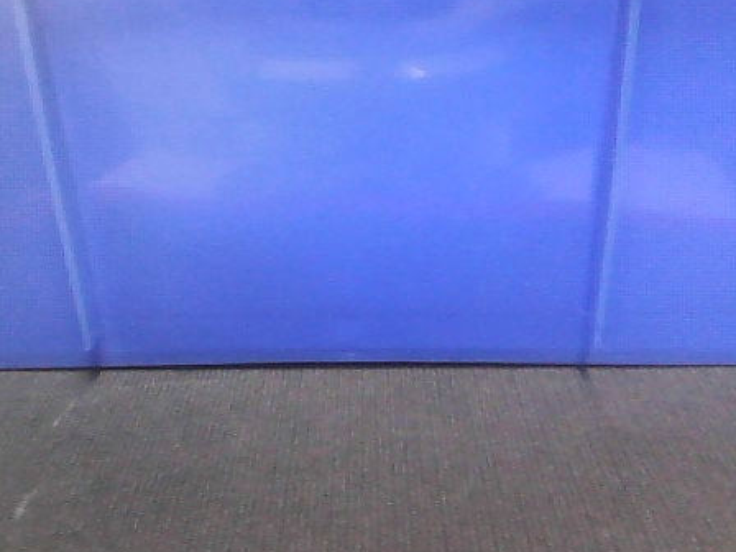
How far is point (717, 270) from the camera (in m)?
0.301
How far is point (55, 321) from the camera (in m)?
0.316
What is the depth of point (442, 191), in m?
0.285
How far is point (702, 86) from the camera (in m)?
0.273
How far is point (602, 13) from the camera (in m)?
0.262
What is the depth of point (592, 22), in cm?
26.3
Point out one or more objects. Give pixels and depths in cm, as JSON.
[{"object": "blue plastic bin", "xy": [506, 119], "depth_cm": 27.4}, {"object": "dark conveyor belt", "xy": [626, 490], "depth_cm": 25.7}]
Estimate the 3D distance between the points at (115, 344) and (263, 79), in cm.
12.6
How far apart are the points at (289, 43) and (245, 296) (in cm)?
9.8
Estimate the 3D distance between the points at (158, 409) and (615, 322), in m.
0.177
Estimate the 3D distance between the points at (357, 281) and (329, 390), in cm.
4.6
